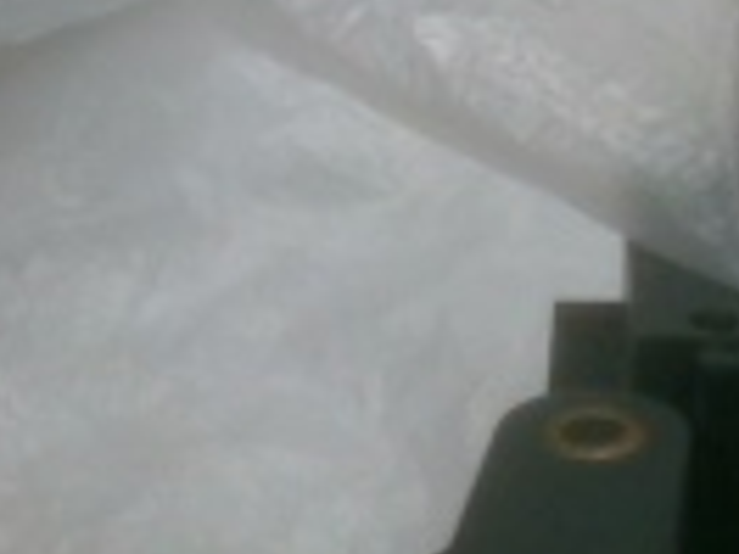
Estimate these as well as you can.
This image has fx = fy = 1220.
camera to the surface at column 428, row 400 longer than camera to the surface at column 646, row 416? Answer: yep
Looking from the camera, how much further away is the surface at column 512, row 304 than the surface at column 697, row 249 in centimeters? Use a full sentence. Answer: The difference in camera distance, the surface at column 512, row 304 minus the surface at column 697, row 249, is 19.1 centimetres.
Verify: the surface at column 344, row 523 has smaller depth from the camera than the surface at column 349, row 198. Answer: yep
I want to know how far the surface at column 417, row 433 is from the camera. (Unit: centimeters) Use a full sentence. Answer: From where the picture was taken, the surface at column 417, row 433 is about 26.9 centimetres away.
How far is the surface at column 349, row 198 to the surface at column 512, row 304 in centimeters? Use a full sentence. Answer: distance from the surface at column 349, row 198 to the surface at column 512, row 304 is roughly 5.2 centimetres
